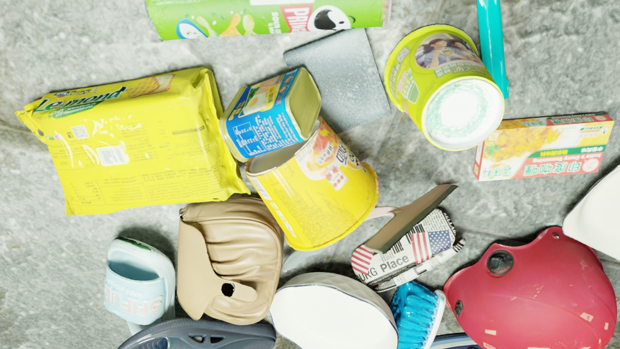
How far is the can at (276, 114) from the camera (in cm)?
48.8
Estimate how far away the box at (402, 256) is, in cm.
65.7
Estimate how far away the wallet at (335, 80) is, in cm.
52.6
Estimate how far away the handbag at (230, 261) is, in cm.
62.4
